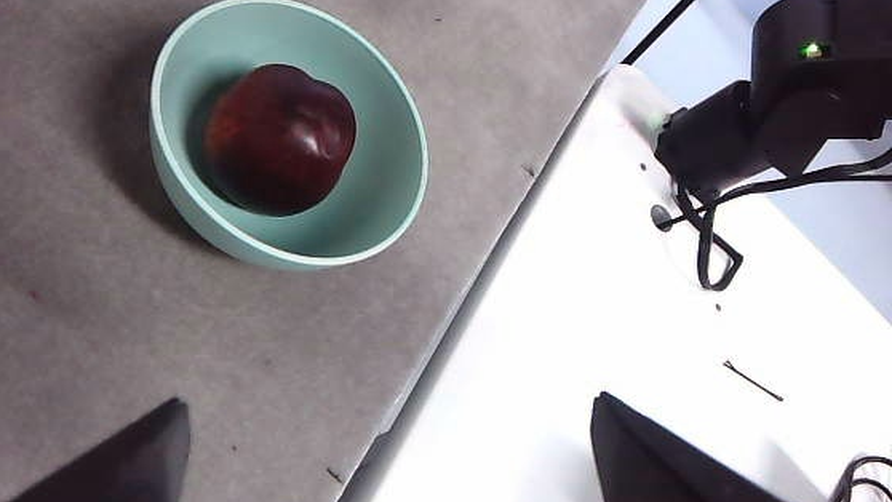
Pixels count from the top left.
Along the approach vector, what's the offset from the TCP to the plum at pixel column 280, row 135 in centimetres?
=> About 18.0 centimetres.
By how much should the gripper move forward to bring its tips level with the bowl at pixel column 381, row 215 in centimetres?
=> About 19.9 centimetres.
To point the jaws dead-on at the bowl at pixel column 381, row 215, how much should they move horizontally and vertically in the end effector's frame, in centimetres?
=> Left: 0.6 centimetres; down: 3.1 centimetres.
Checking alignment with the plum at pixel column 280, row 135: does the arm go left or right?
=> Left.
